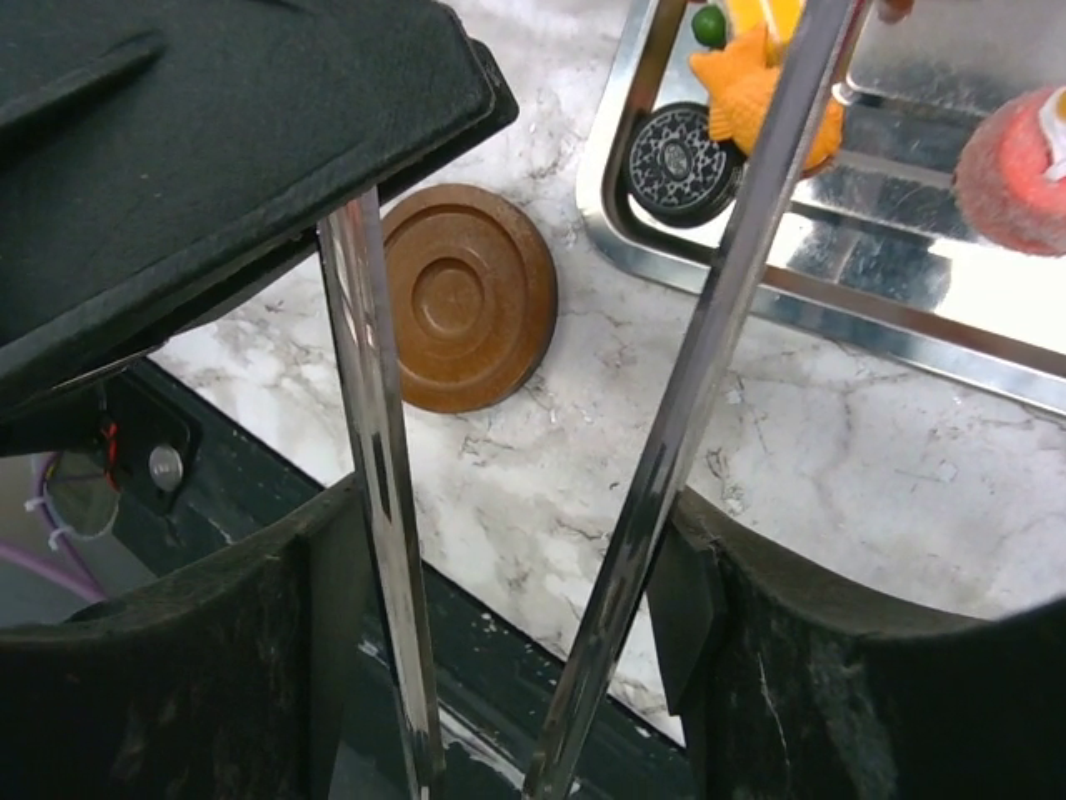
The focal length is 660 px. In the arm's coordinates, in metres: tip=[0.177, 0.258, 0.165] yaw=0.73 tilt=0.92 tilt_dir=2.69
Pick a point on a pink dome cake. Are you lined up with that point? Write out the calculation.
Pink dome cake: pixel (1011, 204)
Where the gripper would land if lowered vertically: (669, 427)
Error right in the picture ~ 0.118 m
Error up in the picture ~ 0.078 m
Picture right, in the arm's axes = (cos(yaw), sin(yaw)) = (cos(0.73), sin(0.73)) = (0.745, 0.667)
Picture up, in the arm's axes = (-sin(yaw), cos(yaw)) = (-0.667, 0.745)
Move = error right * picture right + error up * picture up = 0.118 * (0.745, 0.667) + 0.078 * (-0.667, 0.745) = (0.036, 0.137) m
Target = tip + move = (0.177, 0.258) + (0.036, 0.137) = (0.213, 0.395) m
Length of the move = sqrt(0.036**2 + 0.137**2) = 0.142 m
Lined up (within 0.02 m)? 0.142 >= 0.02, so no
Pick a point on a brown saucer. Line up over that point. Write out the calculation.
Brown saucer: pixel (472, 270)
Where the gripper would land if lowered vertically: (669, 427)
Error right in the picture ~ -0.093 m
Error up in the picture ~ 0.073 m
Picture right, in the arm's axes = (cos(yaw), sin(yaw)) = (cos(0.73), sin(0.73)) = (0.745, 0.667)
Picture up, in the arm's axes = (-sin(yaw), cos(yaw)) = (-0.667, 0.745)
Move = error right * picture right + error up * picture up = -0.093 * (0.745, 0.667) + 0.073 * (-0.667, 0.745) = (-0.118, -0.008) m
Target = tip + move = (0.177, 0.258) + (-0.118, -0.008) = (0.059, 0.250) m
Length of the move = sqrt((-0.118)**2 + (-0.008)**2) = 0.118 m
Already lined up (within 0.02 m)? 0.118 >= 0.02, so no
